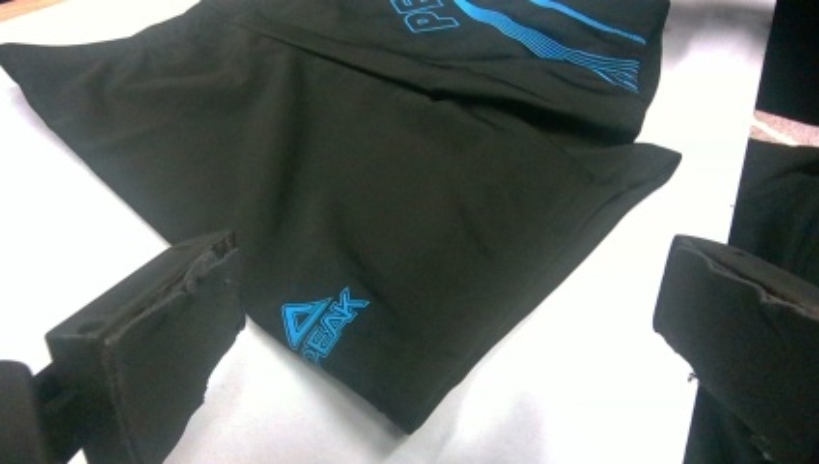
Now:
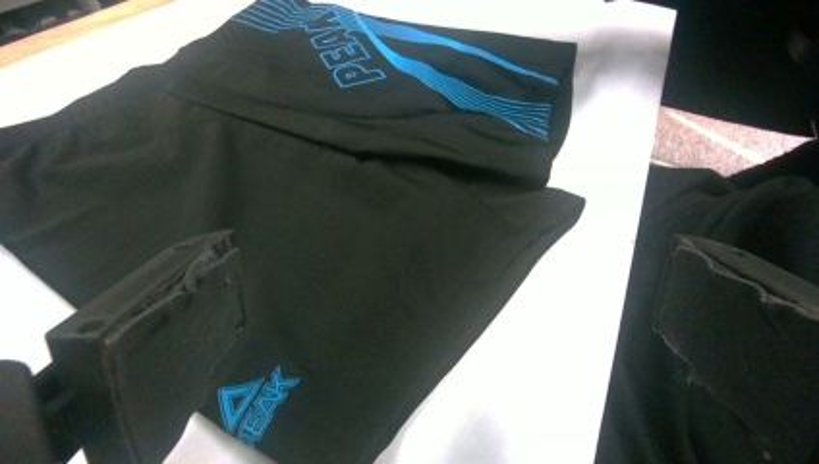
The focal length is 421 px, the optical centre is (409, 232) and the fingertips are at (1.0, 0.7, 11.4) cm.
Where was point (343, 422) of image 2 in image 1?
[416, 349]
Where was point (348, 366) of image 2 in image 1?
[421, 295]
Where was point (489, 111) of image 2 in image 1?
[573, 61]
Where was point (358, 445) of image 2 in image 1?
[433, 373]
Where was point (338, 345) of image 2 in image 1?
[410, 274]
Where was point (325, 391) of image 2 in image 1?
[397, 317]
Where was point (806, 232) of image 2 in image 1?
out of view
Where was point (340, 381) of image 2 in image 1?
[413, 309]
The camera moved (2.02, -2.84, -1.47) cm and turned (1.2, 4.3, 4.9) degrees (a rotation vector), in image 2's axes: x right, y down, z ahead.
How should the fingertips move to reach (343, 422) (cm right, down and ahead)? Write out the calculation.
In image 1: (416, 349)
Lens distortion: small
Without the rotation = (416, 349) rotated by (-1.2, -4.3, -4.9) degrees = (395, 359)
Parallax in y = 359 - 422 = -63 px
Pixels from centre = 359 - 232 = 127 px
Depth = (focal length * move down - pixels from centre * move ahead) / parallax = (421 * (-2.84) - 127 * (-1.47)) / (-63) = (-1195.64 - (-186.69)) / (-63) = -1008.95 / (-63) = 16.0 cm
Right of the camera = (x - centre x) * depth / focal length = (343 - 409) * 16.0 / 421 = -2.5 cm
Down from the camera = (y - centre y) * depth / focal length = (422 - 232) * 16.0 / 421 = 7.2 cm
From the fingertips = (right, down, depth) - fingertips = (-2.5, 7.2, 16.0) - (1.0, 0.7, 11.4) = (-3.5, 6.5, 4.6) cm
Would closing now pinch that exact spot? no
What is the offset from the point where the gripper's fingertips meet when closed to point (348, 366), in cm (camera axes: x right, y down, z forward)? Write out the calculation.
In image 1: (421, 295)
Lens distortion: small
Without the rotation = (421, 295) rotated by (-1.2, -4.3, -4.9) degrees = (395, 304)
Parallax in y = 304 - 366 = -62 px
Pixels from centre = 304 - 232 = 72 px
Depth = (focal length * move down - pixels from centre * move ahead) / parallax = (421 * (-2.84) - 72 * (-1.47)) / (-62) = (-1195.64 - (-105.84)) / (-62) = -1089.8 / (-62) = 17.6 cm
Right of the camera = (x - centre x) * depth / focal length = (348 - 409) * 17.6 / 421 = -2.6 cm
Down from the camera = (y - centre y) * depth / focal length = (366 - 232) * 17.6 / 421 = 5.6 cm
From the fingertips = (right, down, depth) - fingertips = (-2.6, 5.6, 17.6) - (1.0, 0.7, 11.4) = (-3.6, 4.9, 6.2) cm
Would closing now pinch that exact spot? no
